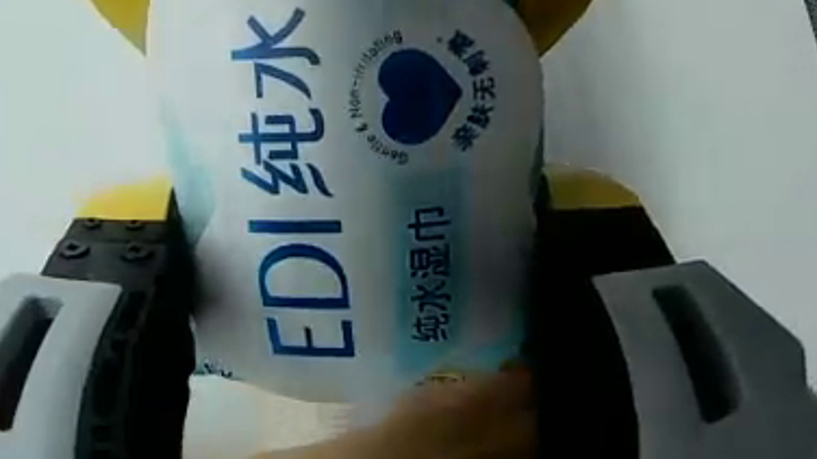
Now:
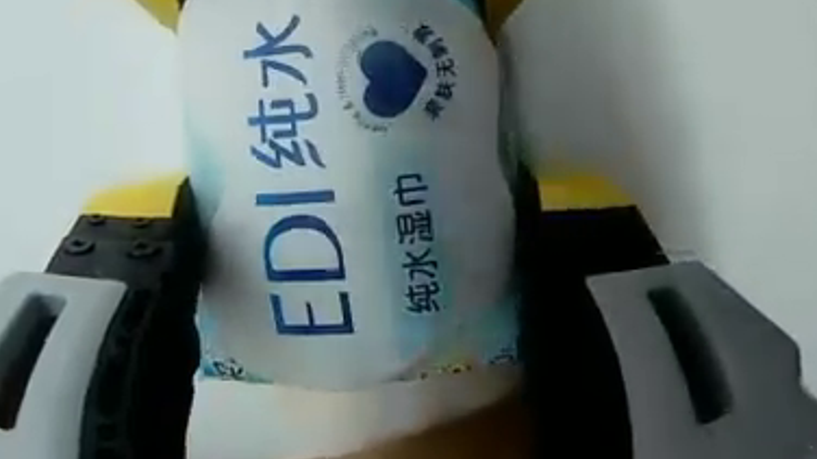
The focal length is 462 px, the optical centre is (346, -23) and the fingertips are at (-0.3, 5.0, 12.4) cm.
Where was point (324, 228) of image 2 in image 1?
[328, 258]
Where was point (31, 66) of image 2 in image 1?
[24, 72]
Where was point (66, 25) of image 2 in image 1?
[58, 34]
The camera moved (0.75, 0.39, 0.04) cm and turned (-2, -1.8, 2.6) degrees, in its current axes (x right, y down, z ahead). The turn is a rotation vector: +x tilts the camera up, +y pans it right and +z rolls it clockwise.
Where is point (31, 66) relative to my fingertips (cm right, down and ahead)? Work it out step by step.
Match in image 1: (24, 72)
Lens distortion: large, but it has little effect on this depth
With the camera's turn undone = (24, 72) rotated by (2, 1.8, -2.6) degrees = (51, 67)
Parallax in x = 51 − 31 = 20 px
Pixels from centre = 51 − 346 = -295 px
Depth = (focal length × move right − pixels from centre × move ahead) ÷ parallax = (462 × 0.75 − (-295) × 0.04) ÷ 20 = (346.5 − (-11.8)) ÷ 20 = 358.3 ÷ 20 = 17.9 cm
Right of the camera ≈ -15.0 cm
Down from the camera ≈ 4.2 cm
From the fingertips = (right, down, depth) − fingertips = (-15.0, 4.2, 17.9) − (-0.3, 5.0, 12.4) = (-14.7, -0.8, 5.5) cm
Is that point where the fingertips would close? no
